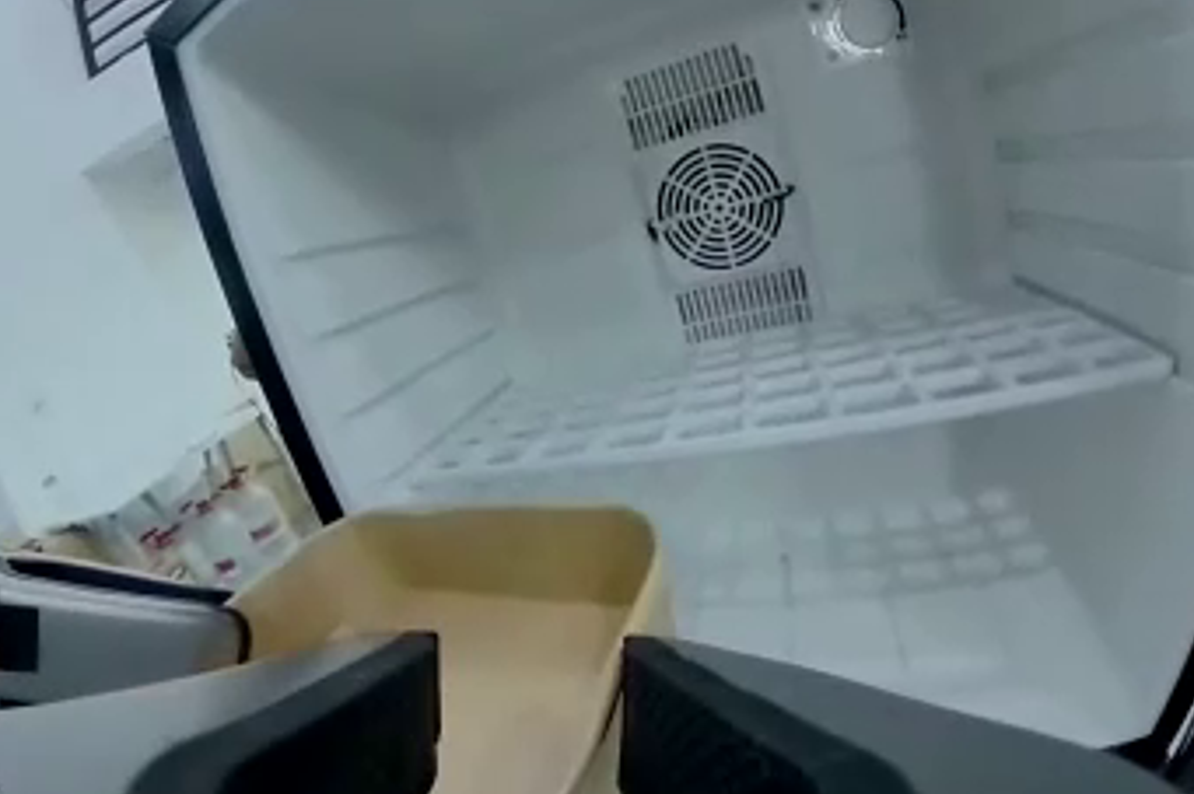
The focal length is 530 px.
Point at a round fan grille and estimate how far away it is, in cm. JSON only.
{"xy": [719, 204], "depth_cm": 31.6}
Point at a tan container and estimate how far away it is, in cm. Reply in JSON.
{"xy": [533, 596], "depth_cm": 17.6}
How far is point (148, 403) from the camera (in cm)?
265.8
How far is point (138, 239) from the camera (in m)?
2.774
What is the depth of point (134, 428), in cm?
251.1
